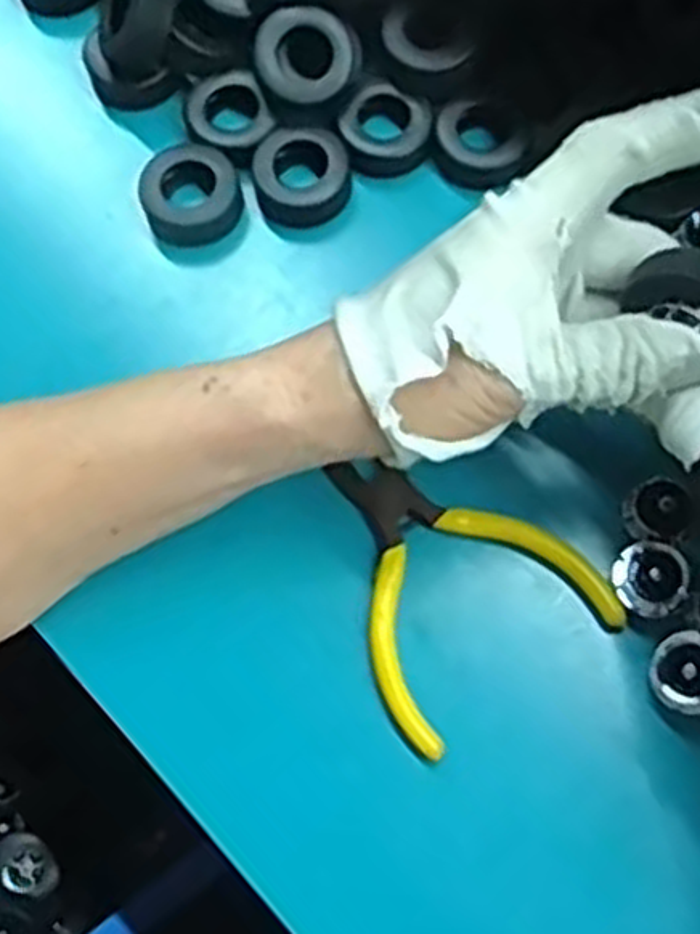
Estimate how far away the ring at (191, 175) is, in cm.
42.5
